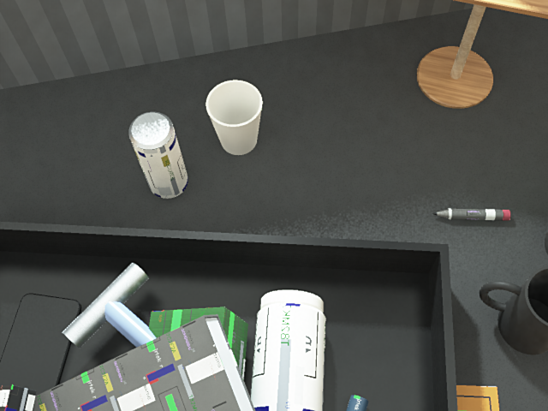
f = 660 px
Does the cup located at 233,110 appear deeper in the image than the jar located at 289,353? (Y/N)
Y
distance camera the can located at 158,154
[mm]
785 mm
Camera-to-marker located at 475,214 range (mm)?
853 mm
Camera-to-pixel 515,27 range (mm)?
1007 mm
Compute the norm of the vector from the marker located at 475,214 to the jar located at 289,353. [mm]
319 mm
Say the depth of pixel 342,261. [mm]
810 mm
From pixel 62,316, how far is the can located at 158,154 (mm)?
231 mm
